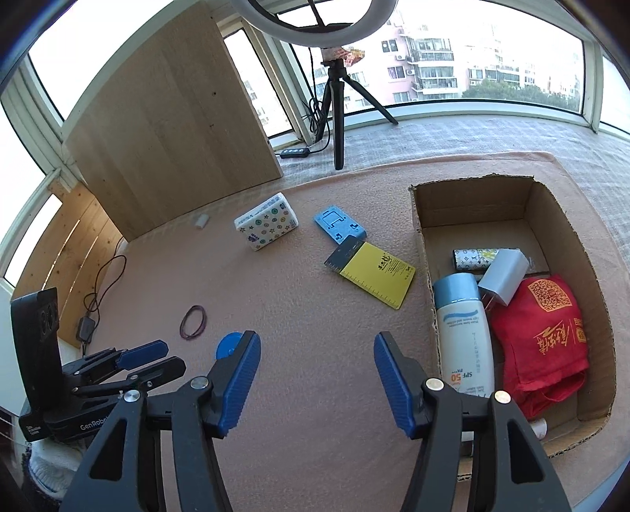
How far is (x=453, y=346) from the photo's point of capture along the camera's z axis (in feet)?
0.534

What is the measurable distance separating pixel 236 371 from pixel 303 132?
19.37 inches

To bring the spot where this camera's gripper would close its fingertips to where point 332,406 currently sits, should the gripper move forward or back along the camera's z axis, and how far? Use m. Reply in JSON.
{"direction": "forward", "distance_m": 0.069}

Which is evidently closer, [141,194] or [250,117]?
[250,117]

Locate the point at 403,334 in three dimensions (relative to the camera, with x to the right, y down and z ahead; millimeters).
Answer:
(82, 58, 213)

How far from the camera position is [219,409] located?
0.215 ft

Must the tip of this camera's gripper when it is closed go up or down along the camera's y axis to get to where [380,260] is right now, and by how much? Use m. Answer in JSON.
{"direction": "up", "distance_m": 0.050}

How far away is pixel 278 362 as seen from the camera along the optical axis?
0.787 ft

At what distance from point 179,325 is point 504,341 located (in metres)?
0.395

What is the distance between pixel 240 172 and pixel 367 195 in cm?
25.5

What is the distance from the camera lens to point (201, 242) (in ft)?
1.345

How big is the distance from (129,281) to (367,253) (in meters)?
0.539

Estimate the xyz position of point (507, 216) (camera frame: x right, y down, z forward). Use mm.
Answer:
(230, -69, 220)

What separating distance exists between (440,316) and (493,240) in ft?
0.410

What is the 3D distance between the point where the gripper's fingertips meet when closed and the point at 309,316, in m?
0.129

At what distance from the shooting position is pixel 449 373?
0.154m

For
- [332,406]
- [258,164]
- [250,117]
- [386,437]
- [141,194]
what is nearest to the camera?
[386,437]

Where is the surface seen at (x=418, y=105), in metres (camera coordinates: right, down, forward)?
(0.231, -0.378, 0.416)

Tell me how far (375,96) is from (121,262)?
780 millimetres

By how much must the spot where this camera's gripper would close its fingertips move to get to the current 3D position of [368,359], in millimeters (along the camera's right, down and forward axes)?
(47, 43, 83)

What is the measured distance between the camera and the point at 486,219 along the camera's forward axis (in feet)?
0.760

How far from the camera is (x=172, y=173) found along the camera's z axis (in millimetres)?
424

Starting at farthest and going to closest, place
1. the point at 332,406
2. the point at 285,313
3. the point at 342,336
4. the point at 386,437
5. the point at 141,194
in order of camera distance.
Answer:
the point at 141,194
the point at 285,313
the point at 342,336
the point at 332,406
the point at 386,437

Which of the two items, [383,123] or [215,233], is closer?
[215,233]

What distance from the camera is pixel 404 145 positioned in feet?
1.229

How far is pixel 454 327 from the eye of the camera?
17.0 cm

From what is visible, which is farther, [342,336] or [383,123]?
[383,123]
